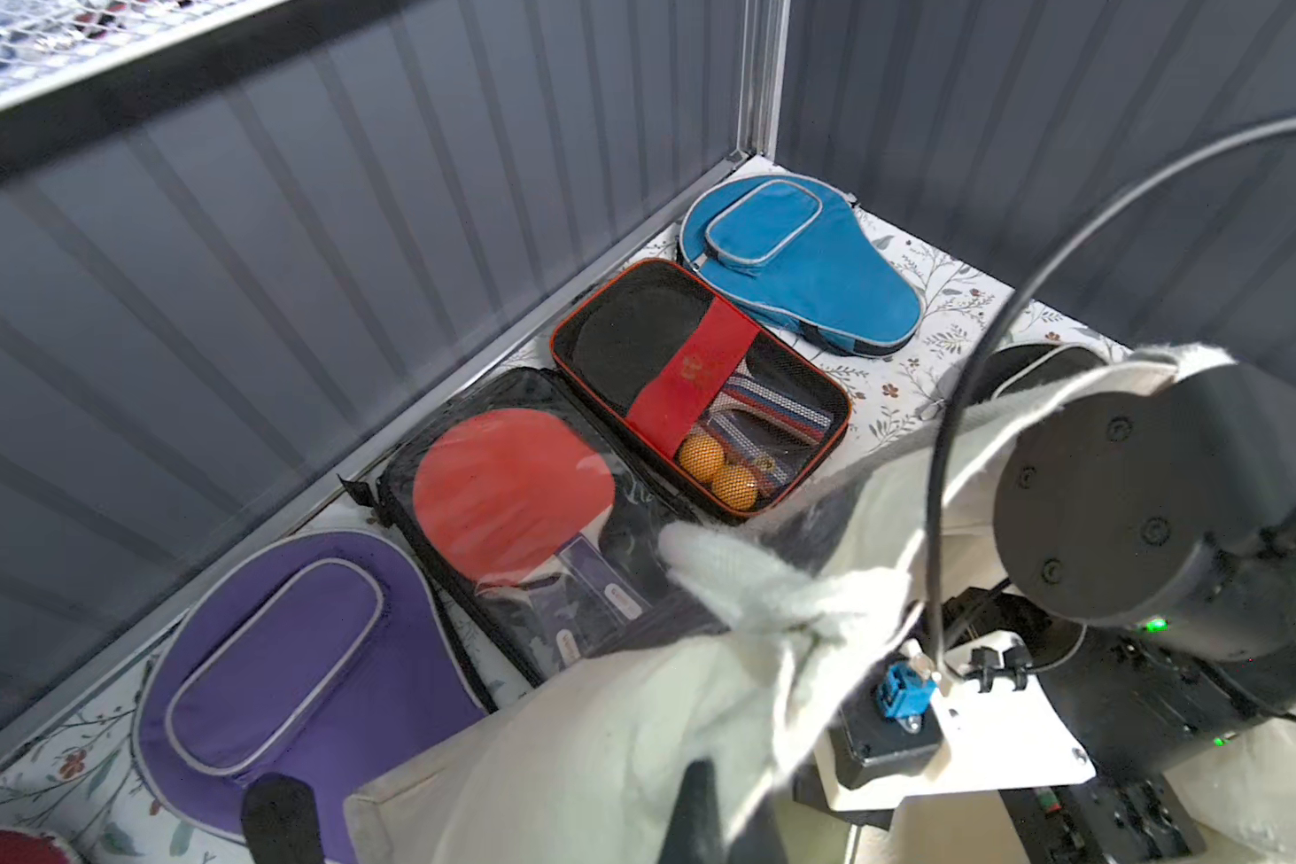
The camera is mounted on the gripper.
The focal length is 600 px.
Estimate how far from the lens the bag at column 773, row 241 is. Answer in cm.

63.4

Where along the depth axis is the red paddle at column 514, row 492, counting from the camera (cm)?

49.6

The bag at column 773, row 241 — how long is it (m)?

0.284

